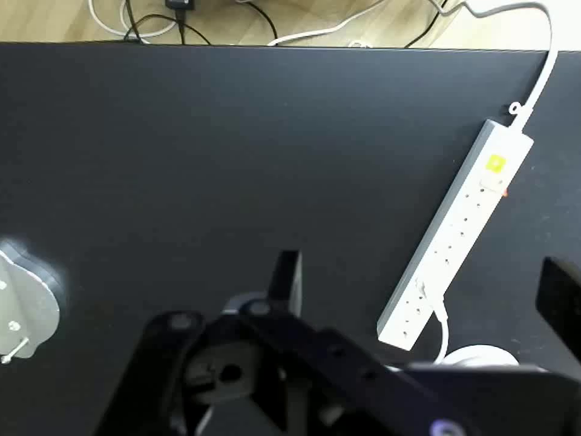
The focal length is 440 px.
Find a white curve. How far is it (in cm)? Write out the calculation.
Pixel: (481, 356)
Endpoints: (445, 355), (513, 355)
Size in pixels = 513 - 445 = 68 px
Physical size ≈ 10.2 cm
Depth = focal length × physical size / size in pixels = 440 × 10.2 / 68 = 66.0 cm
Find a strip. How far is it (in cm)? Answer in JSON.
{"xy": [457, 234], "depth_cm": 56.5}
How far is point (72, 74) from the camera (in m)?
0.520
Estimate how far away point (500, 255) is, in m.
0.604
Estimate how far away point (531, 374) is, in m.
0.096
